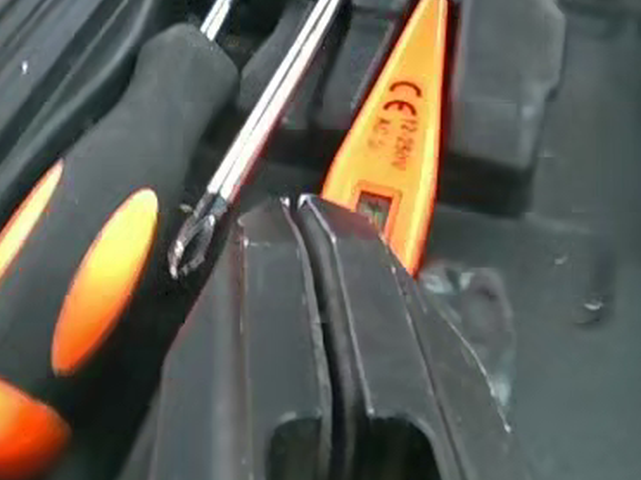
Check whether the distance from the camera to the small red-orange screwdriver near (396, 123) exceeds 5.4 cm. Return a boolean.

true

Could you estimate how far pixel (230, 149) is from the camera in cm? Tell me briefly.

11.6 cm, roughly.

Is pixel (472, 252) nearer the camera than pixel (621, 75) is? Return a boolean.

true

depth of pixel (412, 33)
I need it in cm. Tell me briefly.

Looks like 13.1 cm.

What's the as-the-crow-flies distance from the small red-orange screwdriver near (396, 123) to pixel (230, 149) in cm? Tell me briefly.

approx 2.9 cm

